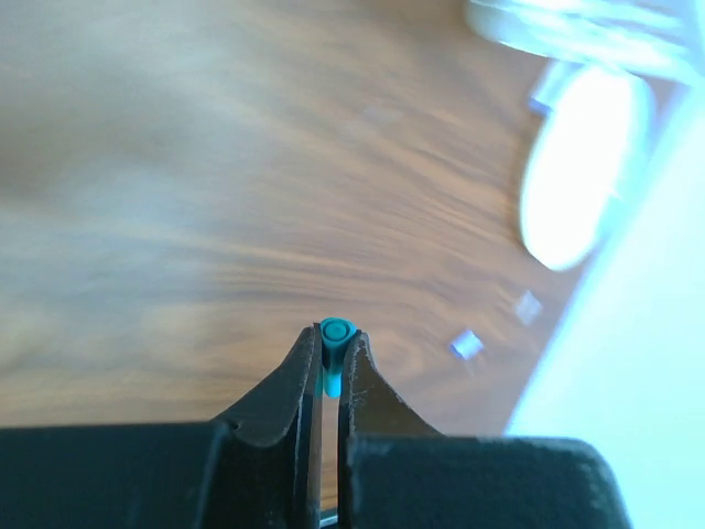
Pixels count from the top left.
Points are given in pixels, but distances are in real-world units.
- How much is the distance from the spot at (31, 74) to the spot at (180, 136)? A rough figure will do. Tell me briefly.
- Approximately 2 in.
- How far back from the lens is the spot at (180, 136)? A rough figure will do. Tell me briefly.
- Roughly 8 in from the viewpoint.
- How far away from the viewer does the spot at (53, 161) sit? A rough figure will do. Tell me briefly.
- I'd estimate 7 in.
